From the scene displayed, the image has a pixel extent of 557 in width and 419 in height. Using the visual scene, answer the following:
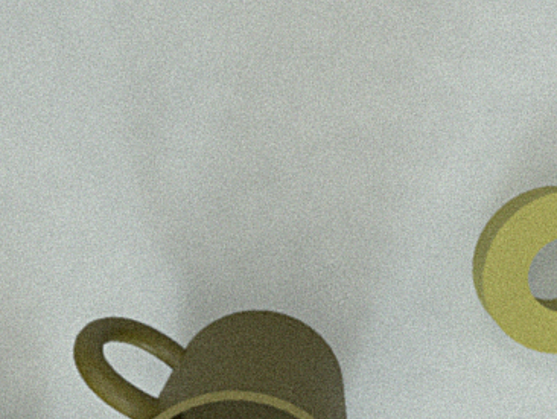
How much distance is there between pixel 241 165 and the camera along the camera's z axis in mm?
274

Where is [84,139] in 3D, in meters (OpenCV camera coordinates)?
(-0.079, -0.028, 0.276)

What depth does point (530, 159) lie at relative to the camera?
0.266 meters

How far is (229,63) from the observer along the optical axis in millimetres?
268

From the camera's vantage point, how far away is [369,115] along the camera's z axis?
0.268 m

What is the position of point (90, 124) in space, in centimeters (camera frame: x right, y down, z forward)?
(-7.6, -3.4, 27.5)

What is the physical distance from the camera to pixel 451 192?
27.0 cm

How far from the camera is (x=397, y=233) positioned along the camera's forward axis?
0.274m

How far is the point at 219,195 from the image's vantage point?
27.6 centimetres

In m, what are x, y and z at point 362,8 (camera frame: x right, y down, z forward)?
(0.034, -0.079, 0.262)

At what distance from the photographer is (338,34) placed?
26.4 centimetres

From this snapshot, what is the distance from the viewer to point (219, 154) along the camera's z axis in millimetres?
274
